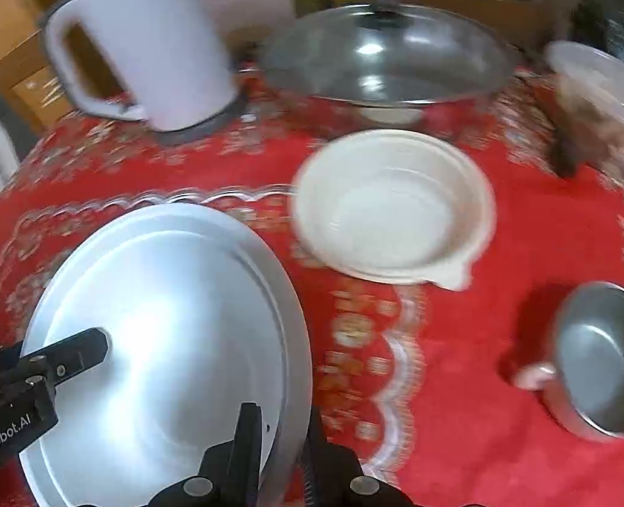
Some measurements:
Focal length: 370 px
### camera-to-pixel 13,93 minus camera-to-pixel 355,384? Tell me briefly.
68.6cm, approximately.

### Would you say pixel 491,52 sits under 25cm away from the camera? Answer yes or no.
No

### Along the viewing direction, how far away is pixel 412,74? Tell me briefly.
Somewhere near 40.6cm.

